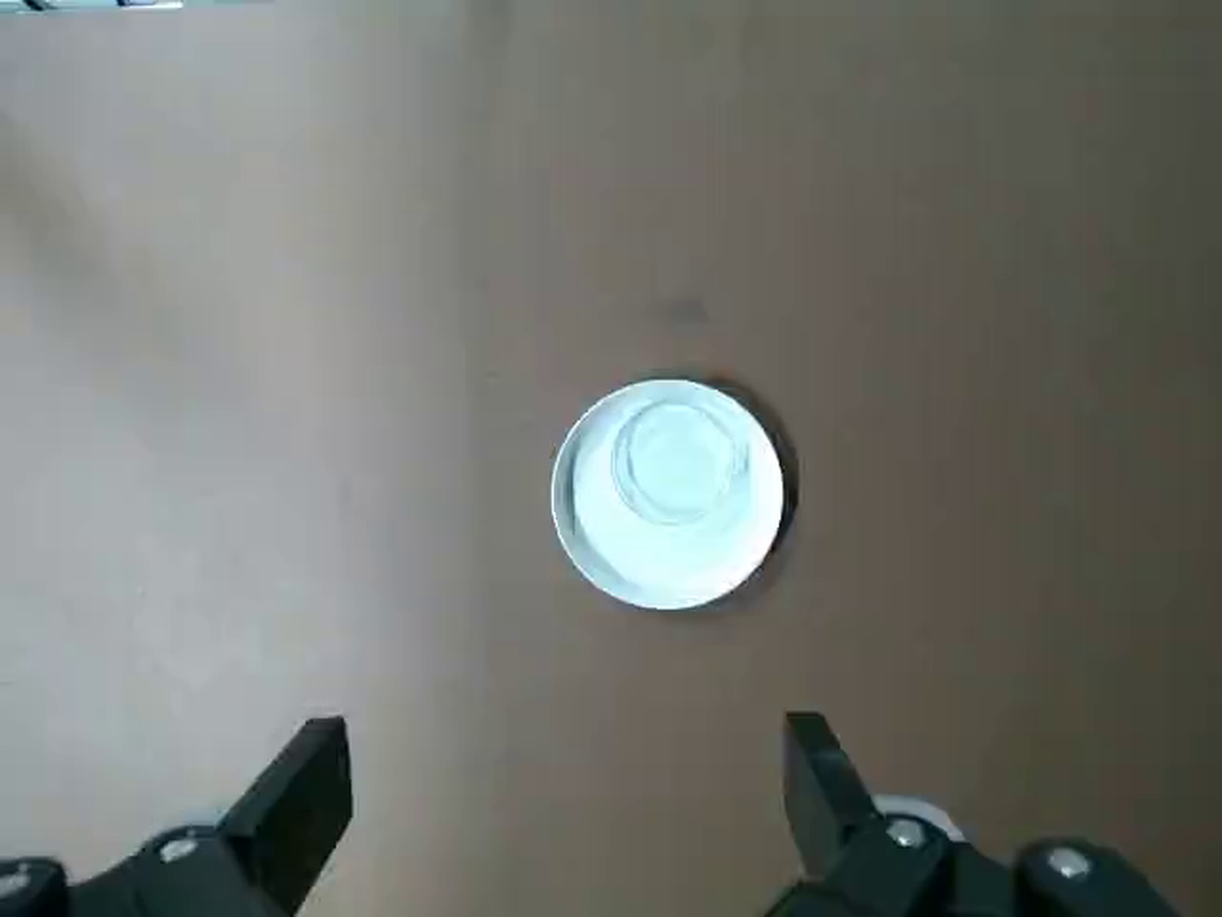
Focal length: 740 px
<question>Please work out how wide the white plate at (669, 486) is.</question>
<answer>Roughly 0.185 metres.</answer>
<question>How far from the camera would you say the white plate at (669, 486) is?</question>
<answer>Roughly 0.605 metres.</answer>
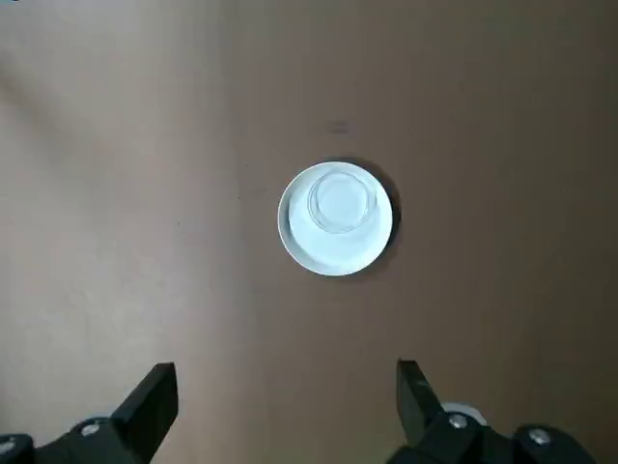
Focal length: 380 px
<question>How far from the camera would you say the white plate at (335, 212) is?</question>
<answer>Roughly 0.618 metres.</answer>
